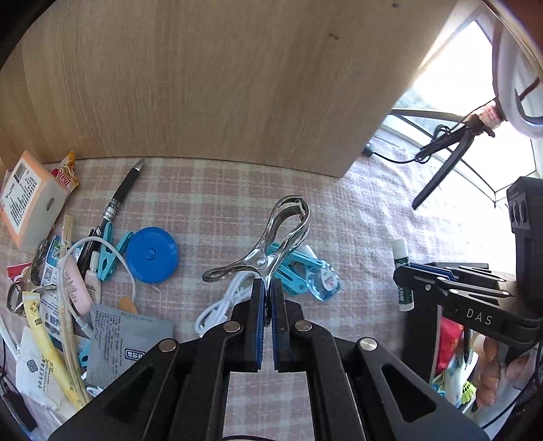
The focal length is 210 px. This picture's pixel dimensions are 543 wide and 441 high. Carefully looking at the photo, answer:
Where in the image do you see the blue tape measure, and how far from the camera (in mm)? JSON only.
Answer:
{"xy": [153, 254], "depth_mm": 138}

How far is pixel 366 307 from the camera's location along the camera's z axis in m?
0.19

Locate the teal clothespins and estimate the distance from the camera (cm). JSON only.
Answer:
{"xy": [290, 279], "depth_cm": 16.6}

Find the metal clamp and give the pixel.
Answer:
(268, 244)

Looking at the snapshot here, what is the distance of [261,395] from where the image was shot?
0.458 ft

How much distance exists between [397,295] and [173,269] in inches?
9.01

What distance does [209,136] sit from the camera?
183 mm

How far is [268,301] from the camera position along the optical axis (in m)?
0.11

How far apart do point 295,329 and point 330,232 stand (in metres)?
0.14

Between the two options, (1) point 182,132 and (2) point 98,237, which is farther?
(1) point 182,132

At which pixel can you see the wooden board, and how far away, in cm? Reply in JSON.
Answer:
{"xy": [204, 78], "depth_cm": 13.0}

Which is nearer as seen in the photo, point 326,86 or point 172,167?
point 326,86

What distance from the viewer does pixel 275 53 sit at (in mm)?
116

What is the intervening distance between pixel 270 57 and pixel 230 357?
185mm

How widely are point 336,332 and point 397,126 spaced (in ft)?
1.17

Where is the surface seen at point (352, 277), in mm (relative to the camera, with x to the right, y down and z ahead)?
(82, 46, 191)

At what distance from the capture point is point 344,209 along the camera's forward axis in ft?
0.69

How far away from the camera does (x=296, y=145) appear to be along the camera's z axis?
0.672ft

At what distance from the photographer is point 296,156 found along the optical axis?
0.693ft

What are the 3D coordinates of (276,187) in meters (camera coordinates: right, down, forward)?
(0.007, -0.041, 0.196)

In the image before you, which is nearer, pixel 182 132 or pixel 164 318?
pixel 164 318
